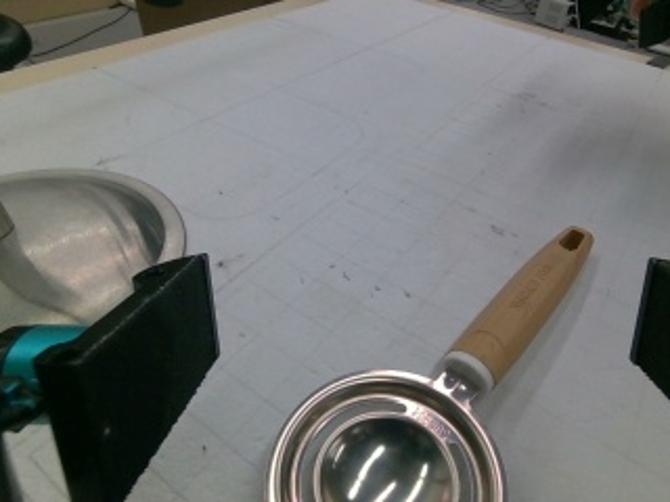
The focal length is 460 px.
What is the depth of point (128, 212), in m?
0.233
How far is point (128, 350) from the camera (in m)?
0.065
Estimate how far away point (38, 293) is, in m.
0.188
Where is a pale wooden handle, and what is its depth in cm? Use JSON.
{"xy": [497, 337], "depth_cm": 17.4}
